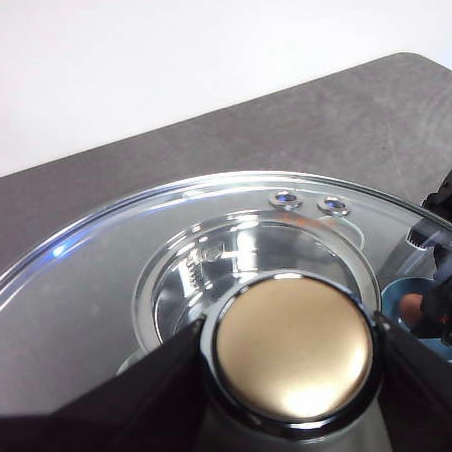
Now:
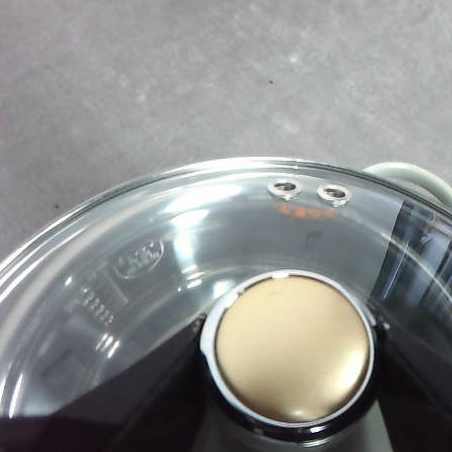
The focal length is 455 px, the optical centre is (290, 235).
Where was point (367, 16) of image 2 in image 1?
[350, 160]
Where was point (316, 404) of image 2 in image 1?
moved
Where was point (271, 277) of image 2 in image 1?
moved
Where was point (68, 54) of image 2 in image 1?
[175, 173]
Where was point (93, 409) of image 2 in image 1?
on the gripper
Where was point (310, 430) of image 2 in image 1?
moved
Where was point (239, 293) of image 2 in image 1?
moved
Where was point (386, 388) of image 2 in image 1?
on the gripper
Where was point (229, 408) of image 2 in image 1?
on the gripper
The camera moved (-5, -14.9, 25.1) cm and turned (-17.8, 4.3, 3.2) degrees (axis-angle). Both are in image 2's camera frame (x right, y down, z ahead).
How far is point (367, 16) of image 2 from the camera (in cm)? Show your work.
In image 1: (350, 160)
Lens distortion: small
Corrected for the turn = (350, 160) rotated by (17.8, -4.3, -3.2) degrees = (311, 0)
Parallax in x = 311 − 367 = -56 px
Pixels from centre = 311 − 290 = 21 px
Depth = (focal length × move right − pixels from centre × move ahead) / parallax = (455 × (-5) − 21 × 25.1) / (-56) = (-2275 − 527.1) / (-56) = -2802.1 / (-56) = 50.0 cm
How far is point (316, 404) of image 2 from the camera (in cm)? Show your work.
In image 1: it moved, so can't triangulate
Depth by eye ≈ 9.3 cm
